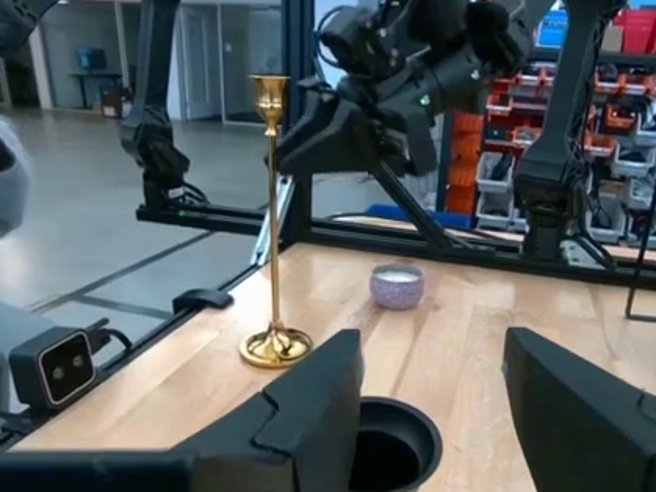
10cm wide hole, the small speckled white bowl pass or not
Yep

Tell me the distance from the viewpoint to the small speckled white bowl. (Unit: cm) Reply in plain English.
The scene depth at the small speckled white bowl is 56.2cm.

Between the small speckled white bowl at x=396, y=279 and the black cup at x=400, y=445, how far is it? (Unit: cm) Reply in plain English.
Taking depth into account, the black cup at x=400, y=445 and the small speckled white bowl at x=396, y=279 are 44.2cm apart.

